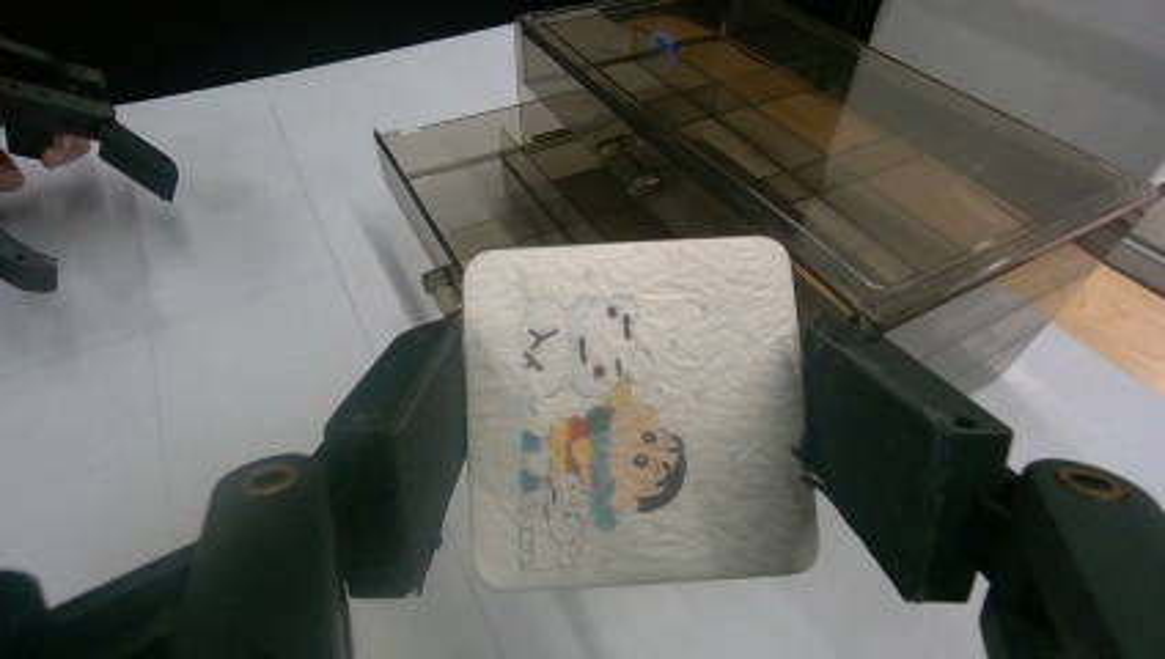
**Estimate how far from the lens the white square tissue pack is. Roughly is fine.**
4 in.

**Width of the white square tissue pack please. Roughly is fine.**
2 in.

